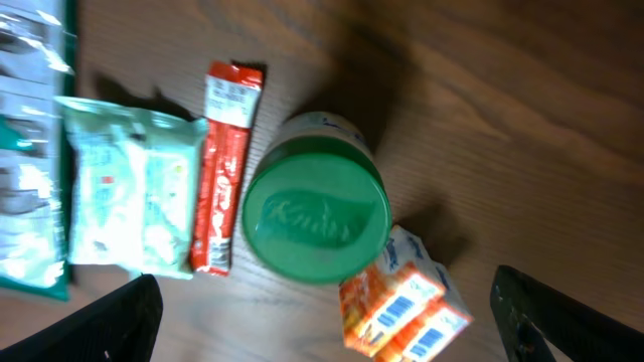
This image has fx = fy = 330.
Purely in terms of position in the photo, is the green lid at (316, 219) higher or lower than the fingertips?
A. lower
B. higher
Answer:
B
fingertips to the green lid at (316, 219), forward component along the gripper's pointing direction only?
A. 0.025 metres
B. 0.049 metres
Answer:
B
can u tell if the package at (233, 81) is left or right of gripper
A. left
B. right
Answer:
A
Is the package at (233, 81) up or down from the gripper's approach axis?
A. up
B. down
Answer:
A
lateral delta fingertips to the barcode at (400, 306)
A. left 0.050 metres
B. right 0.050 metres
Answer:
B
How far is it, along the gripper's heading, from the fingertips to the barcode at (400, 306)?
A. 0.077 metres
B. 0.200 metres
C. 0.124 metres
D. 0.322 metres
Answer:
A
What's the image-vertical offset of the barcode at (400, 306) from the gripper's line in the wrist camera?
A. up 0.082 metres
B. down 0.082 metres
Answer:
B
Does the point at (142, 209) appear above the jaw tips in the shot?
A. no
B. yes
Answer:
B
